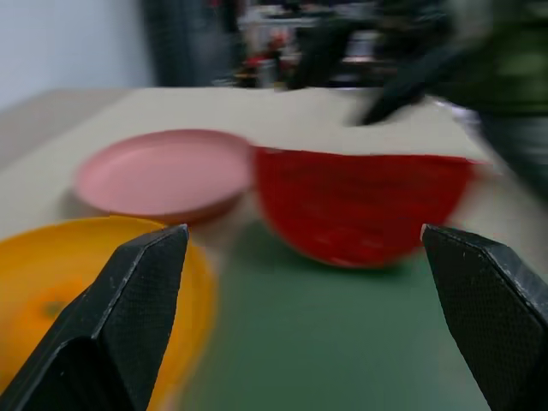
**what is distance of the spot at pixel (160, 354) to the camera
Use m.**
0.077m

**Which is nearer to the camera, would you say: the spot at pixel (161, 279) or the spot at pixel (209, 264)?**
the spot at pixel (161, 279)

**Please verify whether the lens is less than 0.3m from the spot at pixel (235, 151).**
no

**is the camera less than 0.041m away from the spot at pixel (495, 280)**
no

